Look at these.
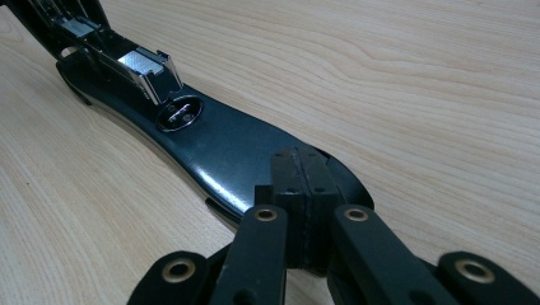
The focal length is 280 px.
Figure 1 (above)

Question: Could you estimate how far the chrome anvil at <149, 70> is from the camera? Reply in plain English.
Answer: The chrome anvil at <149, 70> has a depth from the camera of 13.1 cm.

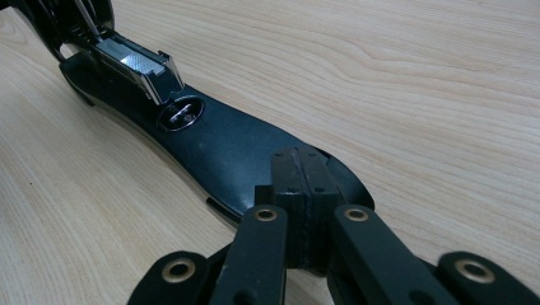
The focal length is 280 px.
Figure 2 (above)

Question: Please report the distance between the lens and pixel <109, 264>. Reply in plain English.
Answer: From the viewpoint of this photo, pixel <109, 264> is 12.2 cm away.

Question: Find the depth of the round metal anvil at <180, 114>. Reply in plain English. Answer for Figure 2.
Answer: The round metal anvil at <180, 114> sits 14.9 cm from the camera.

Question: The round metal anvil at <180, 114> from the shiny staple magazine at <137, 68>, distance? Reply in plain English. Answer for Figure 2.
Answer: The distance separating the round metal anvil at <180, 114> and the shiny staple magazine at <137, 68> is roughly 3.0 cm.

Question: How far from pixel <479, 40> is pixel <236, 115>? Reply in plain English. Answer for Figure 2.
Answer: The vector from pixel <236, 115> to pixel <479, 40> has a length of 16.7 cm.

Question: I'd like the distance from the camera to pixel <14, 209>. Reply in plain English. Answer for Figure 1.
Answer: Pixel <14, 209> appears at a camera distance of 14.7 cm.

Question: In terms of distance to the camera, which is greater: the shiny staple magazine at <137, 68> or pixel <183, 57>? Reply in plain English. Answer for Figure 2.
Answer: Of the shiny staple magazine at <137, 68> and pixel <183, 57>, the more remote from the camera is pixel <183, 57>.

